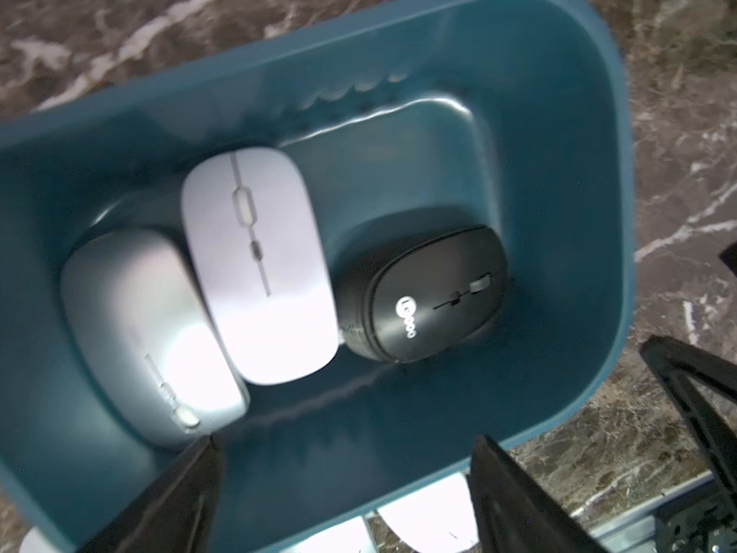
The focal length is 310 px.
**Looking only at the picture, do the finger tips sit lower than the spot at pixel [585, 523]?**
nope

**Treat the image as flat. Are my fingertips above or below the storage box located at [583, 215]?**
below

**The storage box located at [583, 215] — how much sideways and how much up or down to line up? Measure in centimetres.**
right by 10.1 and up by 5.0

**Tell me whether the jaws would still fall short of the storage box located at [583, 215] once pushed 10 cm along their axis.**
nope

